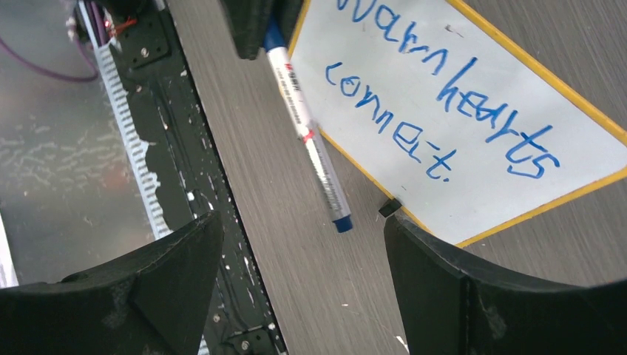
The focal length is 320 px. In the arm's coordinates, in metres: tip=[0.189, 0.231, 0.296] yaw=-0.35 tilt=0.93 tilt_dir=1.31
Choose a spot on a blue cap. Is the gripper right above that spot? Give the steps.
Blue cap: pixel (342, 223)
Where the gripper would land: (329, 206)
Offset right in the image ≈ 0.018 m
Offset up in the image ≈ -0.002 m
Image right, in the arm's axes = (cos(yaw), sin(yaw)) = (cos(-0.35), sin(-0.35)) = (0.939, -0.343)
Image up, in the arm's axes = (-sin(yaw), cos(yaw)) = (0.343, 0.939)
Move = offset right · image right + offset up · image up = 0.018 · (0.939, -0.343) + (-0.002) · (0.343, 0.939) = (0.016, -0.008) m
New position = tip + move = (0.189, 0.231) + (0.016, -0.008) = (0.205, 0.223) m
Length of the move = √(0.016² + (-0.008)²) = 0.018 m
Lined up (within 0.02 m)? 0.018 < 0.02, so yes
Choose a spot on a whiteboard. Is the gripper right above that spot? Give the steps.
Whiteboard: pixel (480, 144)
Where the gripper would land: (329, 206)
Offset right in the image ≈ 0.141 m
Offset up in the image ≈ 0.059 m
Image right, in the arm's axes = (cos(yaw), sin(yaw)) = (cos(-0.35), sin(-0.35)) = (0.939, -0.343)
Image up, in the arm's axes = (-sin(yaw), cos(yaw)) = (0.343, 0.939)
Move = offset right · image right + offset up · image up = 0.141 · (0.939, -0.343) + 0.059 · (0.343, 0.939) = (0.153, 0.007) m
New position = tip + move = (0.189, 0.231) + (0.153, 0.007) = (0.342, 0.238) m
Length of the move = √(0.153² + 0.007²) = 0.153 m
Lined up (within 0.02 m)? 0.153 ≥ 0.02, so no
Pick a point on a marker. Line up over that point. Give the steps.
Marker: pixel (305, 126)
Where the gripper would land: (329, 206)
Offset right in the image ≈ 0.000 m
Offset up in the image ≈ 0.047 m
Image right, in the arm's axes = (cos(yaw), sin(yaw)) = (cos(-0.35), sin(-0.35)) = (0.939, -0.343)
Image up, in the arm's axes = (-sin(yaw), cos(yaw)) = (0.343, 0.939)
Move = offset right · image right + offset up · image up = 0.000 · (0.939, -0.343) + 0.047 · (0.343, 0.939) = (0.016, 0.044) m
New position = tip + move = (0.189, 0.231) + (0.016, 0.044) = (0.205, 0.275) m
Length of the move = √(0.016² + 0.044²) = 0.047 m
Lined up before the move (within 0.02 m)? 0.047 ≥ 0.02, so no
